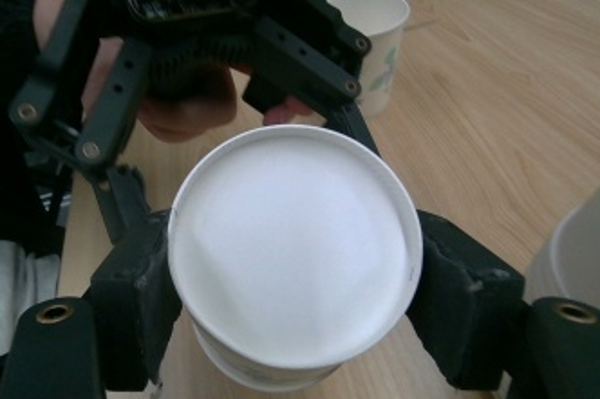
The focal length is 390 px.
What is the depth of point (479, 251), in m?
0.080
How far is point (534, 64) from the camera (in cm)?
34.2
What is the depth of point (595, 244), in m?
0.113
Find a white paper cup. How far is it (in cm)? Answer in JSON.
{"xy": [295, 231], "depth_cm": 9.1}
